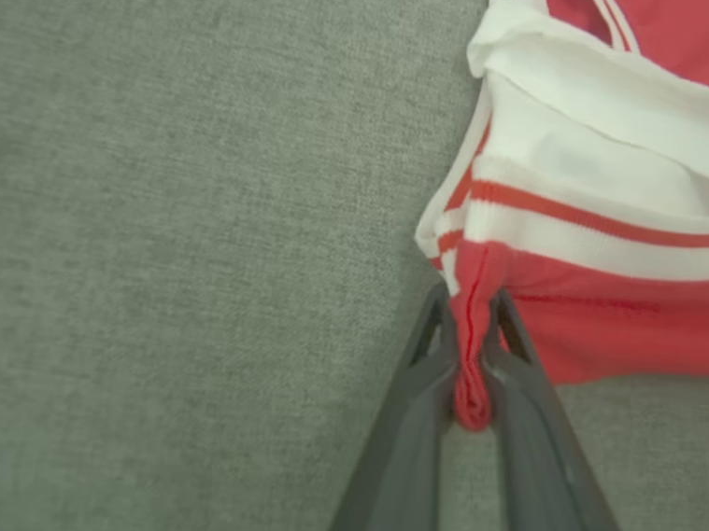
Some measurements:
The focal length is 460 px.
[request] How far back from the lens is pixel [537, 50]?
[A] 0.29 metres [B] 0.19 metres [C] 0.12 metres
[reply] C
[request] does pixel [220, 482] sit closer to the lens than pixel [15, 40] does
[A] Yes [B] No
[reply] A
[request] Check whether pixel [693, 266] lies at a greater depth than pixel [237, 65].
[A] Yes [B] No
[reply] B
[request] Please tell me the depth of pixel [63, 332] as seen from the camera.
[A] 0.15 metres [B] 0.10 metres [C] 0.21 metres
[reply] B
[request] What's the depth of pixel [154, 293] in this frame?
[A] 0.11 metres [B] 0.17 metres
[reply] A
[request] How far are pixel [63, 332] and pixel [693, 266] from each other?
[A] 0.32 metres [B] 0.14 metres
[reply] B
